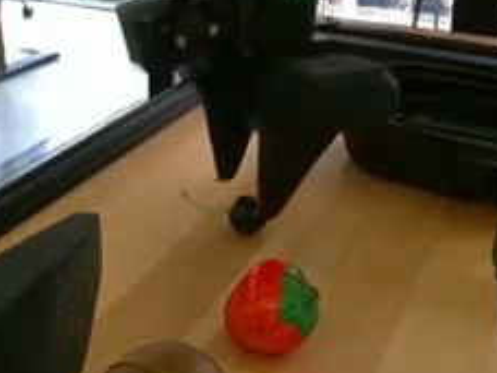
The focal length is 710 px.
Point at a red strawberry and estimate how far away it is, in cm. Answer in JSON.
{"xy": [271, 304], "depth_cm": 33.1}
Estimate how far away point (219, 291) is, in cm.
39.1
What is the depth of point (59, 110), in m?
2.580
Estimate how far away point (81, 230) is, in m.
0.098
